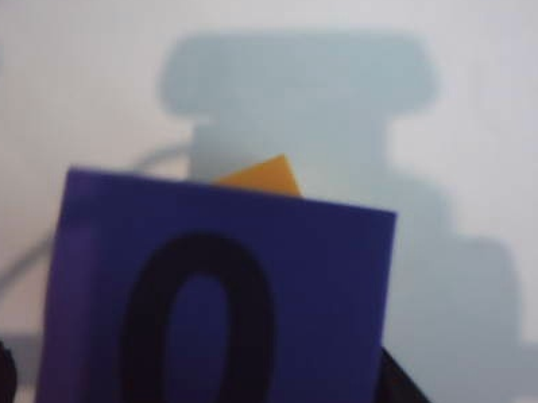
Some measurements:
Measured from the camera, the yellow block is 142 millimeters away.
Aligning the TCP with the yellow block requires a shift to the right.
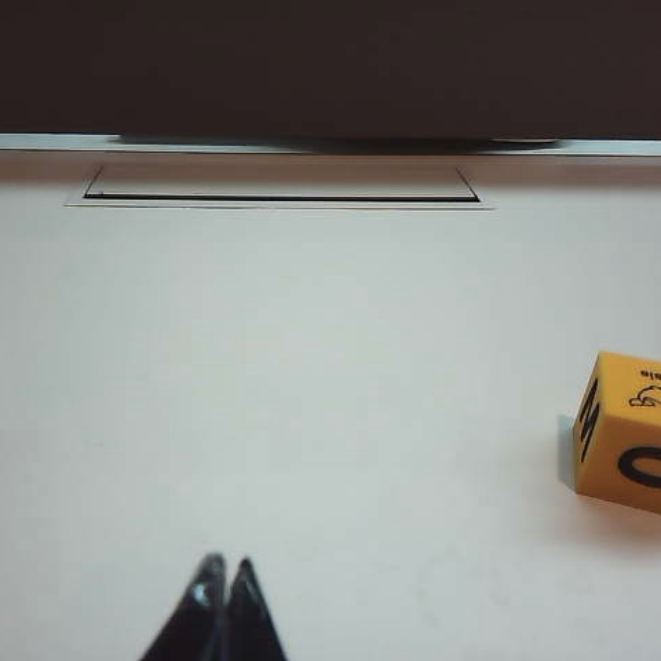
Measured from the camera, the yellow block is 269 millimeters away.
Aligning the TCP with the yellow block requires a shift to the right.
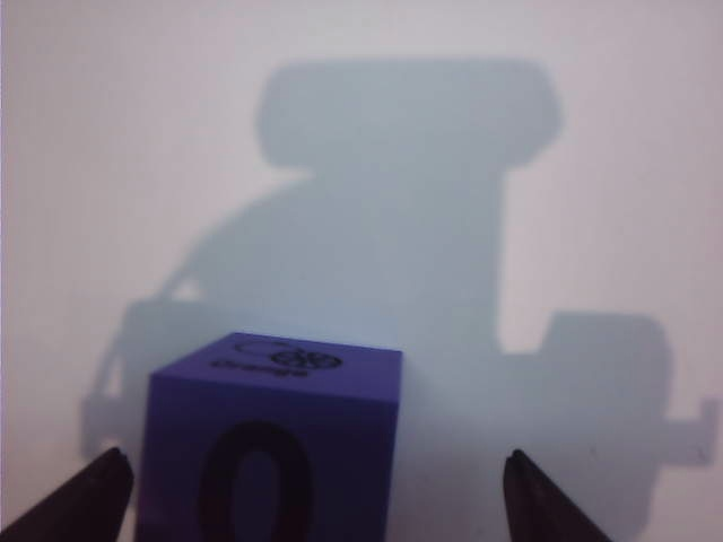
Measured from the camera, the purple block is 101 millimeters away.
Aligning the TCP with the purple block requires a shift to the left.
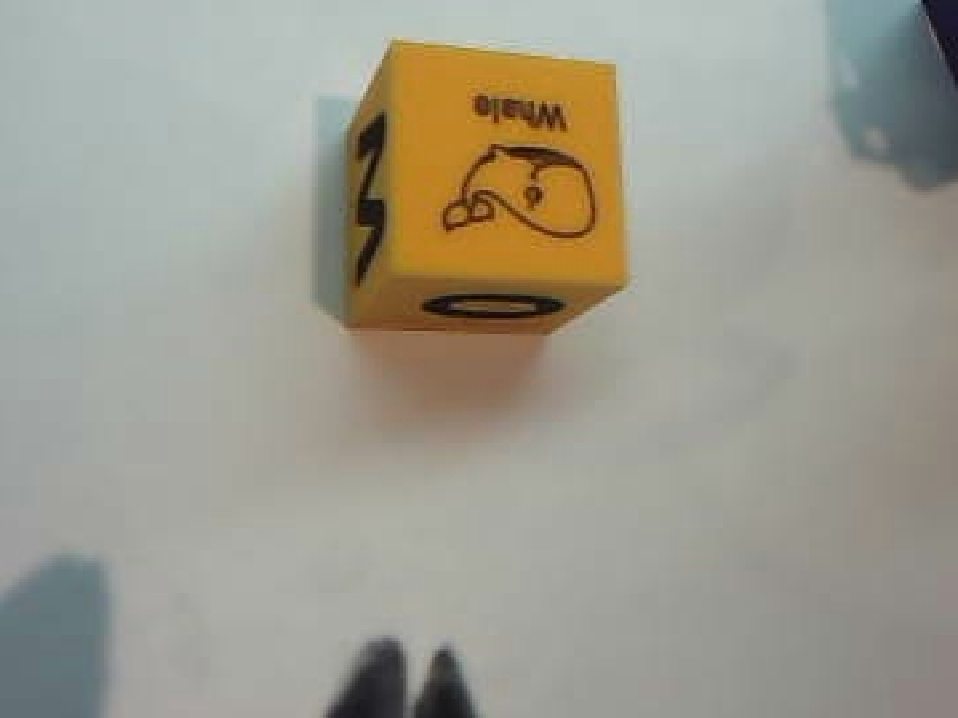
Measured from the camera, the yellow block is 249 millimeters away.
